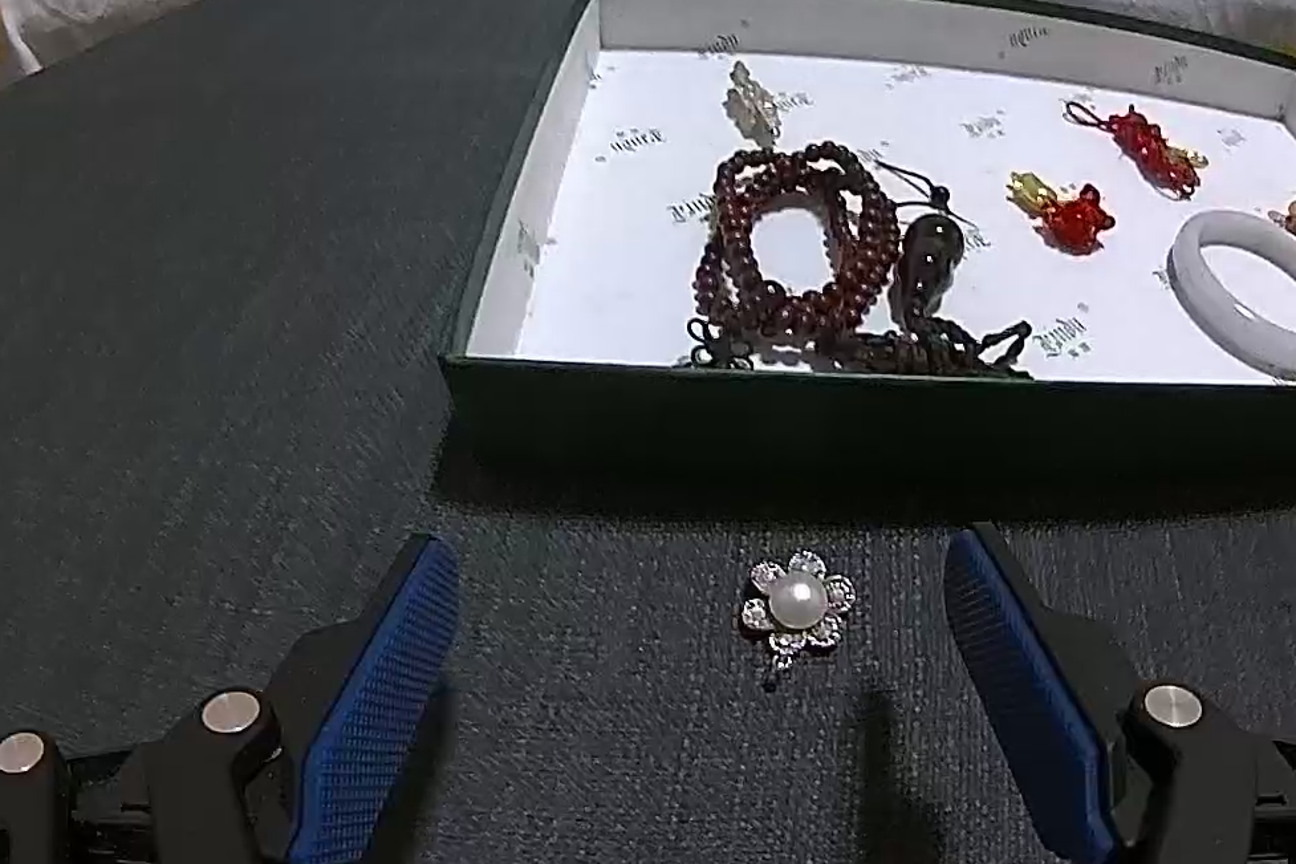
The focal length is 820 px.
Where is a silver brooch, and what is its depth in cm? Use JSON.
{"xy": [799, 607], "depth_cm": 14.2}
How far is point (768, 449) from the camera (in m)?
0.156
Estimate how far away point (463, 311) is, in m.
0.160
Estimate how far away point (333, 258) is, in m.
0.222
